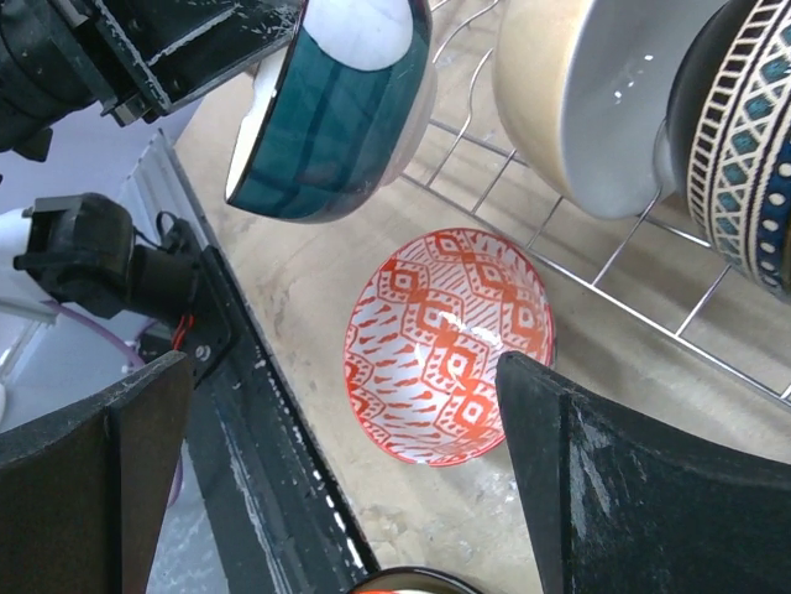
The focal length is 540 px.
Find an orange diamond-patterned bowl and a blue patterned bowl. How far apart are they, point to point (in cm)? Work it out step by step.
Orange diamond-patterned bowl: at (450, 309), depth ≈ 31.3 cm
Blue patterned bowl: at (334, 124), depth ≈ 17.7 cm
Difference in the image plane ≈ 8.9 cm
Depth difference = 31.3 - 17.7 = 13.6 cm
Total distance = √(difference in the image plane² + depth difference²) = √(8.9² + 13.6²) = 16.3 cm
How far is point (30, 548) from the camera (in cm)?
7.4
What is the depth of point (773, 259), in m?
0.15
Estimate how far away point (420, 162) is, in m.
0.38
